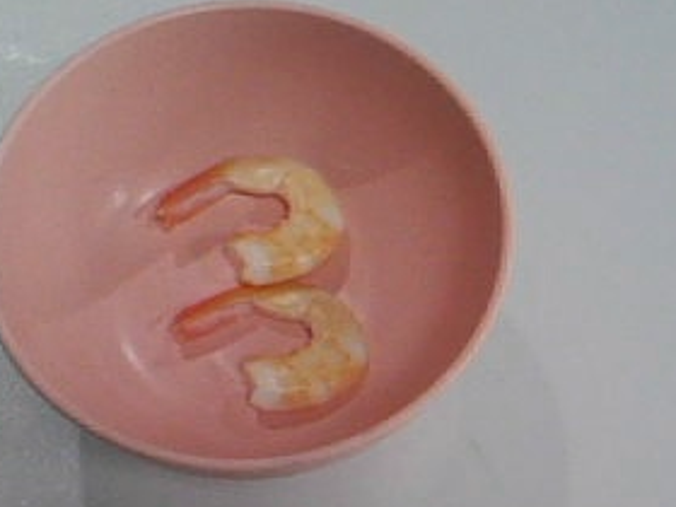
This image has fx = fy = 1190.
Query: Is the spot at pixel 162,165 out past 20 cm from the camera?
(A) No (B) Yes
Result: B
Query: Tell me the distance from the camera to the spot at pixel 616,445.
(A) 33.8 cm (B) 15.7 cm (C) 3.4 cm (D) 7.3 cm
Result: A
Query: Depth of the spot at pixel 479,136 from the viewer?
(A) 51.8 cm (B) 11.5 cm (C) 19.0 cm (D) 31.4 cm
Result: D
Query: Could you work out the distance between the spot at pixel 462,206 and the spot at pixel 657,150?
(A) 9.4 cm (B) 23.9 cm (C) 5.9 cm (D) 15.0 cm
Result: A
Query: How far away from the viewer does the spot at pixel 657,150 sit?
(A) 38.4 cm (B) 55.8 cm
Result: A
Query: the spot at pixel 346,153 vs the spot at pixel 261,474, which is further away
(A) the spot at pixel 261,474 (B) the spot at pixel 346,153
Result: B
